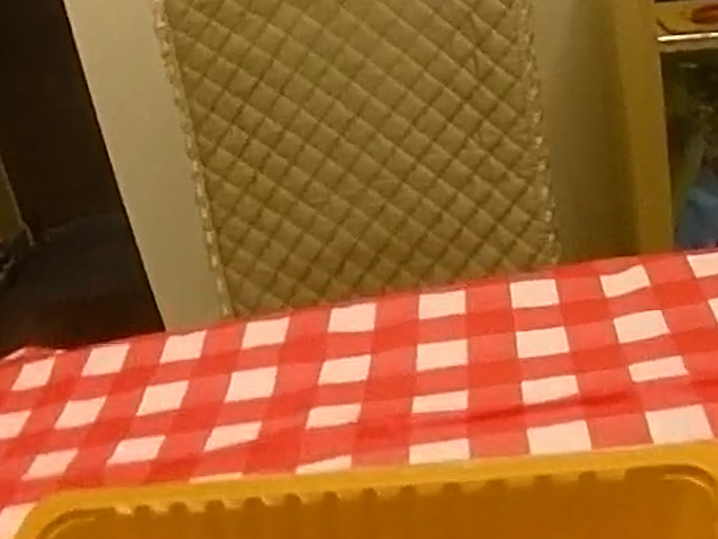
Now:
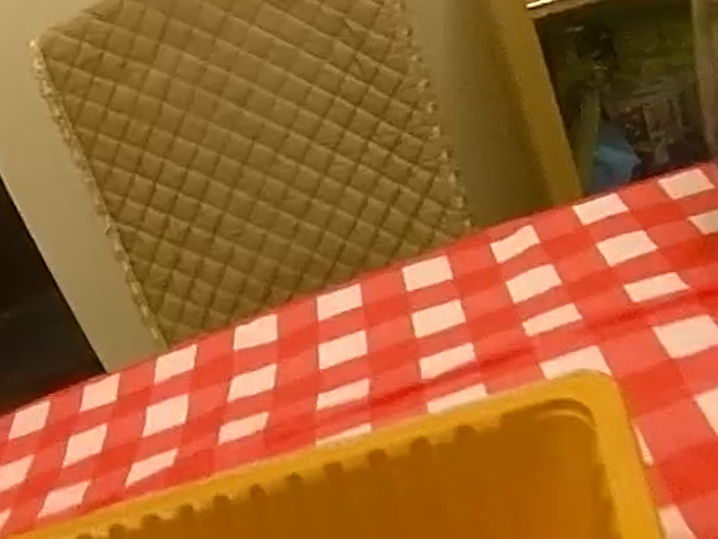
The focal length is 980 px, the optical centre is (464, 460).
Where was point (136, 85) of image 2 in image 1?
[251, 37]
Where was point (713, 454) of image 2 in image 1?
out of view
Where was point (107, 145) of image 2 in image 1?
[210, 90]
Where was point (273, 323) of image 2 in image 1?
[372, 313]
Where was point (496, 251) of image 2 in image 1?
[605, 285]
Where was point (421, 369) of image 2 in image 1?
[523, 392]
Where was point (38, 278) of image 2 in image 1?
[98, 201]
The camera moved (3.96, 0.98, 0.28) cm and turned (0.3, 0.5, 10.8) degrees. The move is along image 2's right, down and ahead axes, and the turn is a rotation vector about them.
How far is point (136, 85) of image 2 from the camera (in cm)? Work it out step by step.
Match in image 1: (251, 37)
Lens distortion: too large to triangulate
Depth by eye ≈ 102.8 cm
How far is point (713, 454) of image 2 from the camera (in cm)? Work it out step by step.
Match in image 1: out of view, so can't triangulate
Depth by eye ≈ 37.4 cm
